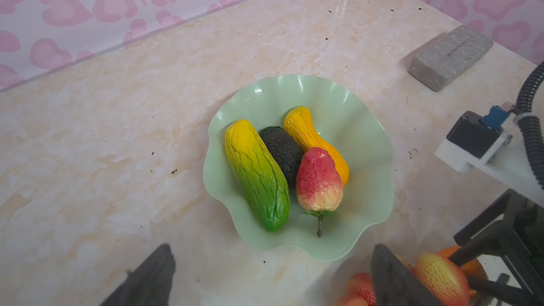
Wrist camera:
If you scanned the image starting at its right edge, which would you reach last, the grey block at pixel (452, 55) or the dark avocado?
The dark avocado.
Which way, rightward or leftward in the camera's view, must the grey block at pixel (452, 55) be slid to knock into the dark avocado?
Leftward.
